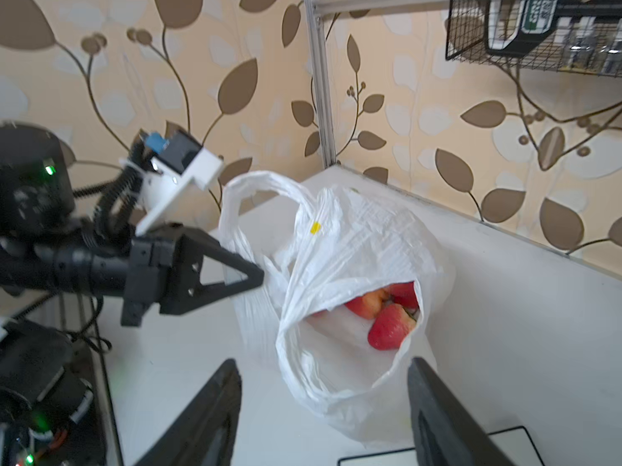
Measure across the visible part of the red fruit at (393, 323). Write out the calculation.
Physical size ≈ 7.0 cm
Edges: (375, 348), (404, 310)
Apparent size = √((404 − 375)² + (348 − 310)²) = 48 px
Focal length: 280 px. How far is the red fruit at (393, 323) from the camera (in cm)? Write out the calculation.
Depth = focal length × physical size ÷ apparent size = 280 × 7.0 ÷ 48 = 40.8 cm
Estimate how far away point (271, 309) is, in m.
0.283
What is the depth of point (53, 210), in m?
0.201
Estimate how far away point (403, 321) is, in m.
0.421
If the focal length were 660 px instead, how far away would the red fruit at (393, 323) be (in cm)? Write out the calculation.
Depth = focal length × physical size ÷ apparent size = 660 × 7.0 ÷ 48 = 96.2 cm
